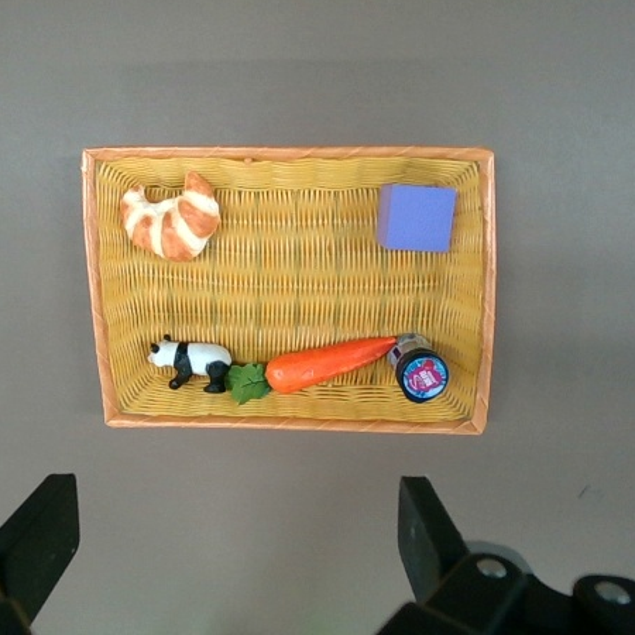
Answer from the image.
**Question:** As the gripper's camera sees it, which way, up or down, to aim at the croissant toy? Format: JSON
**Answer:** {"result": "up"}

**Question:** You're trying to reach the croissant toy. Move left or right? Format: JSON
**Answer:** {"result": "left"}

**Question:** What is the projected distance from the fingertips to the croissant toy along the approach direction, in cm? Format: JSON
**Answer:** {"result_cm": 39.3}

